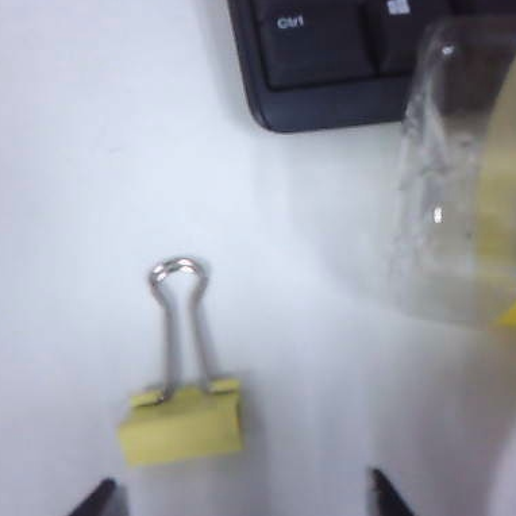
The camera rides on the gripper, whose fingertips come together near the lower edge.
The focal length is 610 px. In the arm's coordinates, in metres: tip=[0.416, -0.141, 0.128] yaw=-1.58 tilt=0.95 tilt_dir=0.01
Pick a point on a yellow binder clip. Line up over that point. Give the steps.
Yellow binder clip: at (174, 423)
Where the gripper would land: (267, 507)
Gap right in the picture ≈ -0.020 m
Gap up in the picture ≈ 0.015 m
Picture right, in the arm's axes = (cos(yaw), sin(yaw)) = (cos(-1.58), sin(-1.58)) = (-0.009, -1.000)
Picture up, in the arm's axes = (-sin(yaw), cos(yaw)) = (1.000, -0.009)
Move = gap right * picture right + gap up * picture up = -0.020 * (-0.009, -1.000) + 0.015 * (1.000, -0.009) = (0.015, 0.020) m
Target = tip + move = (0.416, -0.141) + (0.015, 0.020) = (0.431, -0.121) m
Distance to move = sqrt(0.015^2 + 0.020^2) = 0.025 m
Lined up before the move (within 0.02 m)? 0.025 >= 0.02, so no
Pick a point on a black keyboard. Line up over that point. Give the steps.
Black keyboard: at (334, 0)
Where the gripper would land: (267, 507)
Gap right in the picture ≈ 0.014 m
Gap up in the picture ≈ 0.120 m
Picture right, in the arm's axes = (cos(yaw), sin(yaw)) = (cos(-1.58), sin(-1.58)) = (-0.009, -1.000)
Picture up, in the arm's axes = (-sin(yaw), cos(yaw)) = (1.000, -0.009)
Move = gap right * picture right + gap up * picture up = 0.014 * (-0.009, -1.000) + 0.120 * (1.000, -0.009) = (0.120, -0.015) m
Target = tip + move = (0.416, -0.141) + (0.120, -0.015) = (0.536, -0.156) m
Distance to move = sqrt(0.120^2 + (-0.015)^2) = 0.121 m
Lined up before the move (within 0.02 m)? 0.121 >= 0.02, so no
